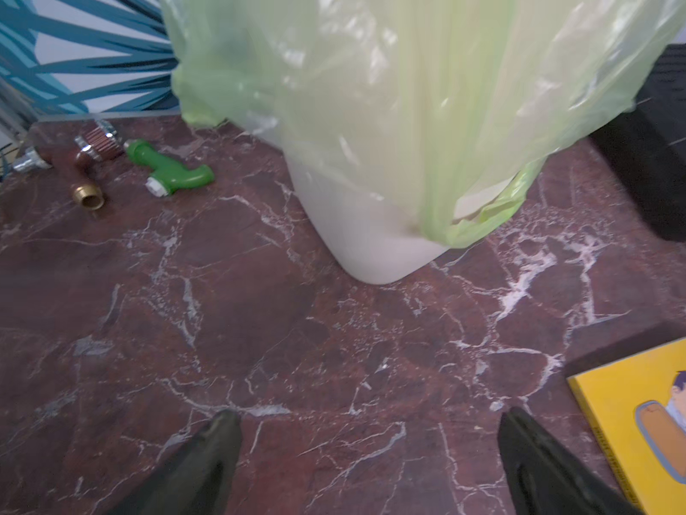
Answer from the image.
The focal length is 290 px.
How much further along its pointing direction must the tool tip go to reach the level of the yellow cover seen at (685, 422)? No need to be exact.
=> About 98 millimetres along the axis.
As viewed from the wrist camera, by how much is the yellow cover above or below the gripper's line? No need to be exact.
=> Looks like 144 millimetres down.
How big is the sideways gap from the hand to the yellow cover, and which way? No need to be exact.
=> Probably 273 millimetres right.
